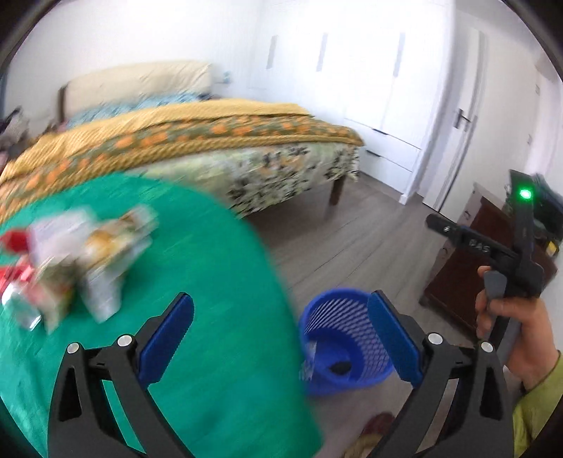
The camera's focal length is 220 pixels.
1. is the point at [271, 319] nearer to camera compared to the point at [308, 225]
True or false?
true
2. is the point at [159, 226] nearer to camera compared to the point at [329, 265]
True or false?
true
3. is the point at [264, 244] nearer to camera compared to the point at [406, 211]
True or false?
true
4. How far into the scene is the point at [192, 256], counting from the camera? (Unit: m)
roughly 0.242 m
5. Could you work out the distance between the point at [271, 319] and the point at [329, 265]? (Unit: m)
roughly 0.776 m
